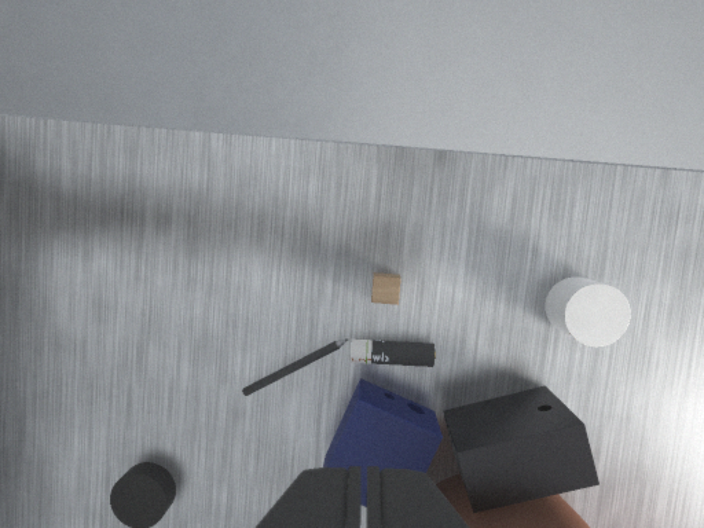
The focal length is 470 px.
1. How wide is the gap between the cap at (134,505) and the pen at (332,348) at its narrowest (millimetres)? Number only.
97
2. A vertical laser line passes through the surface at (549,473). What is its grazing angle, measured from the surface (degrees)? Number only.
90
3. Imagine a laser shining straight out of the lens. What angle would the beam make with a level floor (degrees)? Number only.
84
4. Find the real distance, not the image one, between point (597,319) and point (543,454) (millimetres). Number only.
100
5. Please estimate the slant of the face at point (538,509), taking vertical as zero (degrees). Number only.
3
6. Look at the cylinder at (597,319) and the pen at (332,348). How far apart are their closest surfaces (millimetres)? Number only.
156
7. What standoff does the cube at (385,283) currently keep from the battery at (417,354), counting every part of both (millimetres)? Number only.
31
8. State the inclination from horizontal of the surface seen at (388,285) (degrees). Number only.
1
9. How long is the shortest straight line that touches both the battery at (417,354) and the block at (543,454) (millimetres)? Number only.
40
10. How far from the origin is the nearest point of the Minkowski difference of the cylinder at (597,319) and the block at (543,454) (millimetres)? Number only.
45
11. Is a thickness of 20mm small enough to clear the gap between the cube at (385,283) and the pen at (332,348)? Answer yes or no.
yes
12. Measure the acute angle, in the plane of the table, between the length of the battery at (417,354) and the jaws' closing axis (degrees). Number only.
2
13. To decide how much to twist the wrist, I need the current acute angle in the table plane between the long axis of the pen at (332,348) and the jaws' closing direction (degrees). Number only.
28
